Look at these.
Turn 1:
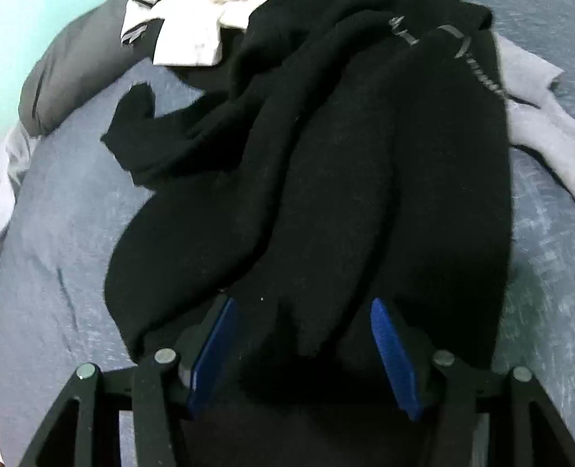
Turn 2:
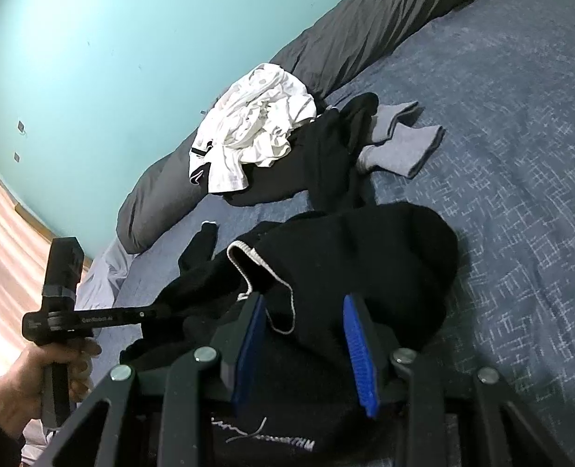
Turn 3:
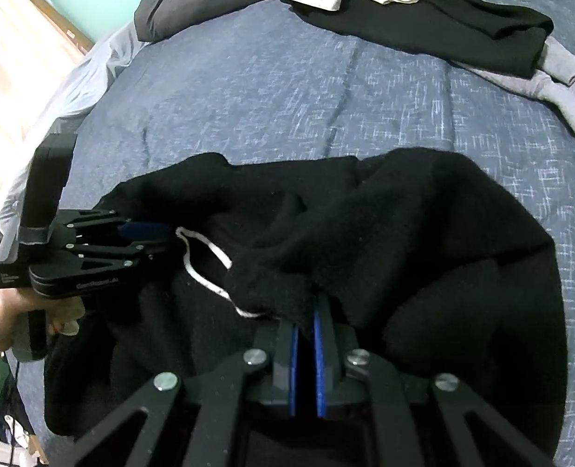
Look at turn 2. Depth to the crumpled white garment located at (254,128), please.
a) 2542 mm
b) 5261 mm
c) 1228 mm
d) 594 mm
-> d)
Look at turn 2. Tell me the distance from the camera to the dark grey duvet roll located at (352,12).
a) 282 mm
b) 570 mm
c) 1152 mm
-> b)
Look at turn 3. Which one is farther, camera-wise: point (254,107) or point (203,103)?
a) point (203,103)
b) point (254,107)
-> a)
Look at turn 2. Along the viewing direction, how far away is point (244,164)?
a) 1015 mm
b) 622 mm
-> b)
